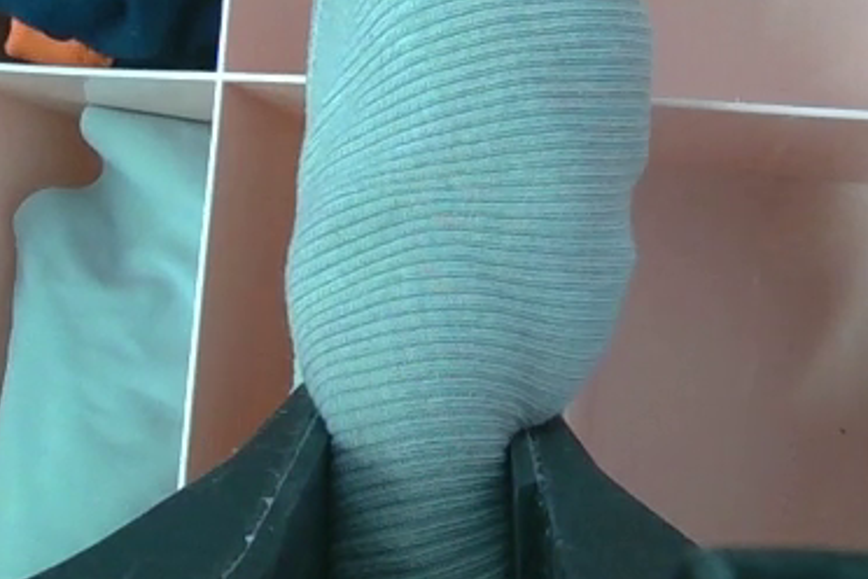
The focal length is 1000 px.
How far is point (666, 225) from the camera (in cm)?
21.2
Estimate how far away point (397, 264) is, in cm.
11.3
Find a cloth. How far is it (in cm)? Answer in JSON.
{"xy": [484, 36], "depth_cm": 11.3}
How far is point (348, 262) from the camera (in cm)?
11.5
